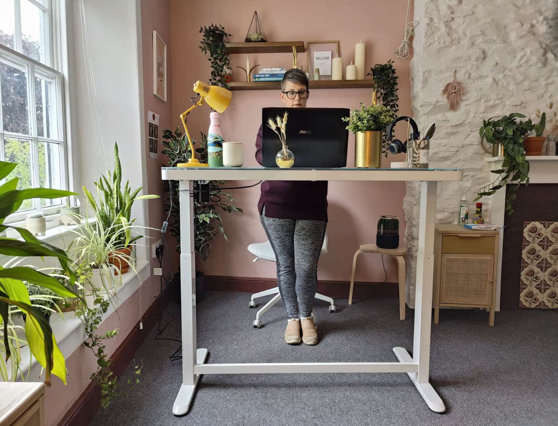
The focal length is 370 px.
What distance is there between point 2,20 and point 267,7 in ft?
6.28

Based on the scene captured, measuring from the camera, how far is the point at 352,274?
2.90 meters

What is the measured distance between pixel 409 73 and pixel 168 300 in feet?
8.53

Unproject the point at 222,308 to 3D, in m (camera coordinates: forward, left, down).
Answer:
(2.81, 0.43, 0.73)

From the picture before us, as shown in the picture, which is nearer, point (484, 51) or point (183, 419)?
point (183, 419)

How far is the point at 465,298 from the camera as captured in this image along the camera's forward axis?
255 cm

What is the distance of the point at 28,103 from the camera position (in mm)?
1885

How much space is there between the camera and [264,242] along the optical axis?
3.09 m

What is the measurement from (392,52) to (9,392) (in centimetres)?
308

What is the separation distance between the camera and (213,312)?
2.74 meters

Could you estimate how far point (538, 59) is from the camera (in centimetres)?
266

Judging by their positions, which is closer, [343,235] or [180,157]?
[180,157]

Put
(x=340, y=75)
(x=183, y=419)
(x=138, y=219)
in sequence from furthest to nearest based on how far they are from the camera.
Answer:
(x=340, y=75) → (x=138, y=219) → (x=183, y=419)

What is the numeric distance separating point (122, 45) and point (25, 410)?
2.17 m

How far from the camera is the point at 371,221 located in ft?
10.2

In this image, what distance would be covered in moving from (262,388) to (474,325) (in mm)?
1591

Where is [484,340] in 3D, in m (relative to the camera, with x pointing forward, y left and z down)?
(2.30, -1.27, 0.79)

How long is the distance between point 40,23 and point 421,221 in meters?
2.25

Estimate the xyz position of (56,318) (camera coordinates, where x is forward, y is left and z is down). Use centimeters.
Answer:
(152, 91, 43)

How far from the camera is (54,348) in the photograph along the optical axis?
0.85 meters

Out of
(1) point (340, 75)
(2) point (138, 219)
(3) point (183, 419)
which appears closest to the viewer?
(3) point (183, 419)

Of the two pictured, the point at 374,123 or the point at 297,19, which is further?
the point at 297,19

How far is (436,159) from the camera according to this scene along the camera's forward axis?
2.80 m
